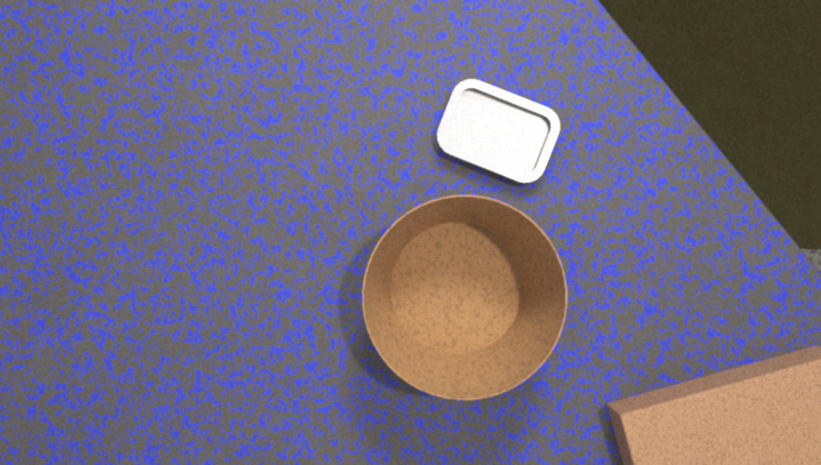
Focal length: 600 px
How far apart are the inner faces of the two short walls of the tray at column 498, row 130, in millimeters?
approx. 78mm
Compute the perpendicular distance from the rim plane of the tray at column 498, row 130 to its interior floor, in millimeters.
approx. 8mm
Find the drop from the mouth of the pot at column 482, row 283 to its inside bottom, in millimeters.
approx. 74mm
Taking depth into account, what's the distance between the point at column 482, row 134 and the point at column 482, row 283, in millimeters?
approx. 122mm
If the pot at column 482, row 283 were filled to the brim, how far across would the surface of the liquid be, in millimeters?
approx. 140mm
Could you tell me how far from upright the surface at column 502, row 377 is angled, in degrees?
approx. 11 degrees
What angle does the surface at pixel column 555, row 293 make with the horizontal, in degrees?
approx. 79 degrees
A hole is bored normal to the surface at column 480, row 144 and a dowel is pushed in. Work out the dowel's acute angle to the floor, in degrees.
approx. 90 degrees
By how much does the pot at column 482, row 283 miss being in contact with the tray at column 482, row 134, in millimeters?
approx. 40mm
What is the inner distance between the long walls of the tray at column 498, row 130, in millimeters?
approx. 51mm
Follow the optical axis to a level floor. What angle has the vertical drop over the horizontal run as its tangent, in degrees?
approx. 90 degrees
